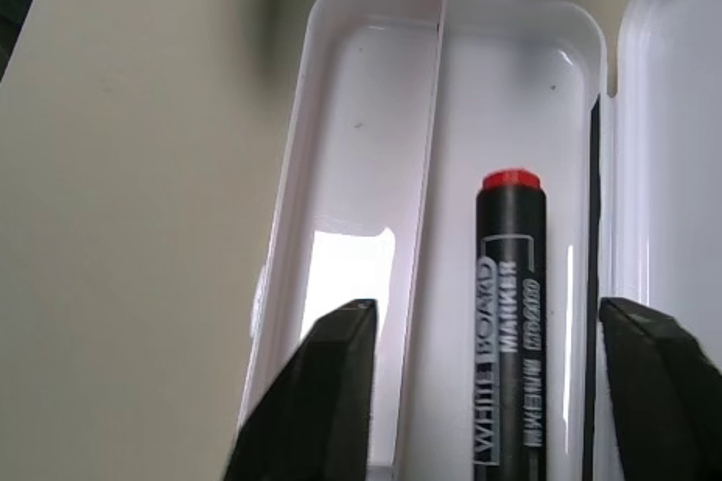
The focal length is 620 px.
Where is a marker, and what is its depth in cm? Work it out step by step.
Location: (509, 315)
Edge pixels: (475, 374), (545, 374)
Span in pixels = 545 - 475 = 70 px
Real span: about 1.7 cm
Depth = focal length * real span / span in pixels = 620 * 1.7 / 70 = 15.1 cm
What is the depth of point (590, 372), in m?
0.163
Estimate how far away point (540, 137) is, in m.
0.177
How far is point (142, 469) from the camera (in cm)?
15.5
